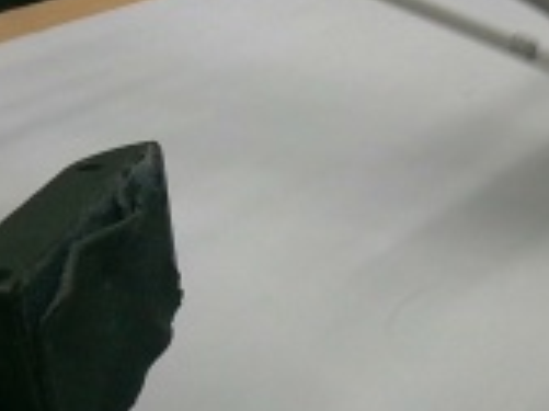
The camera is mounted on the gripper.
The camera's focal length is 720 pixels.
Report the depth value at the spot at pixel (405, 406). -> Roughly 205 millimetres.
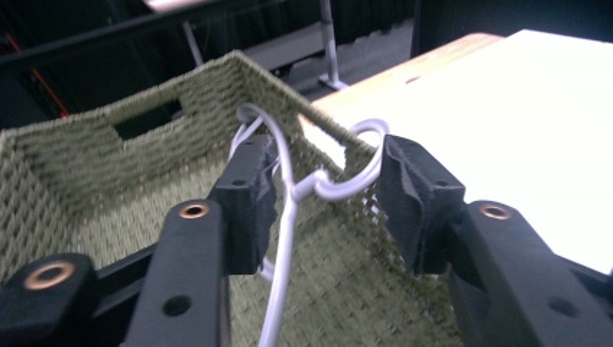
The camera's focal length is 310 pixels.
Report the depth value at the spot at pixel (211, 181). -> Roughly 385 millimetres.
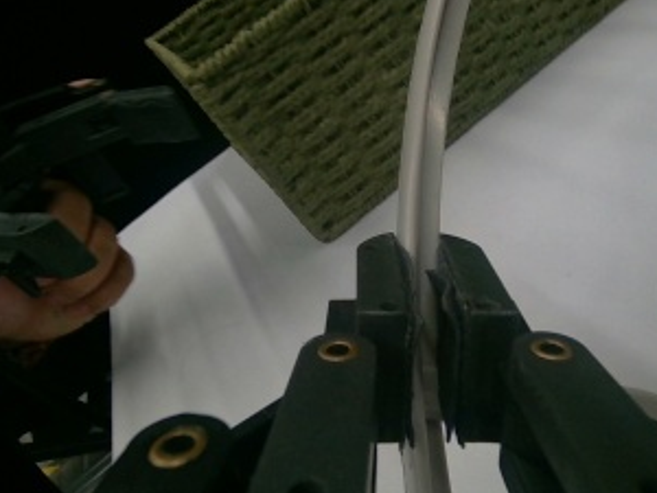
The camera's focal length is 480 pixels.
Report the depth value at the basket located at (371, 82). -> Roughly 261 millimetres.
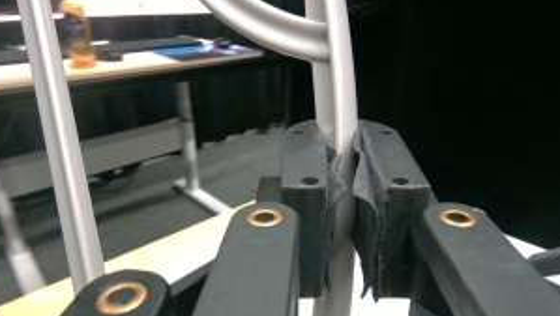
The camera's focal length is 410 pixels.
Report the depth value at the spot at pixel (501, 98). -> Roughly 965 millimetres.
